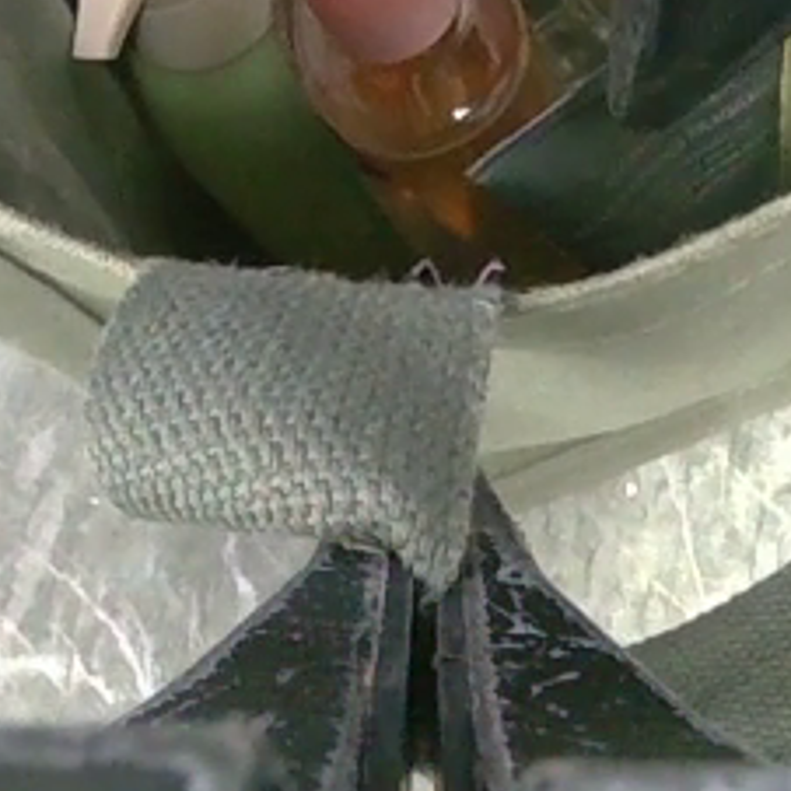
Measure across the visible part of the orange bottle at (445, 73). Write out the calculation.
Real size ≈ 4.6 cm
Endpoints: (331, 123), (531, 37)
Apparent size = √((531 − 331)² + (123 − 37)²) = 218 px
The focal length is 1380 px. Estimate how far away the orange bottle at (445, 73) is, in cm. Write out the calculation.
Depth = focal length × real size / apparent size = 1380 × 4.6 / 218 = 29.1 cm
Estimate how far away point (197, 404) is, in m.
0.114
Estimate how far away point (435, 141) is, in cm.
29.5
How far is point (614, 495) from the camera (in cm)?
42.7
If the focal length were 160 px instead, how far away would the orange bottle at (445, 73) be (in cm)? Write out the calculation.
Depth = focal length × real size / apparent size = 160 × 4.6 / 218 = 3.4 cm
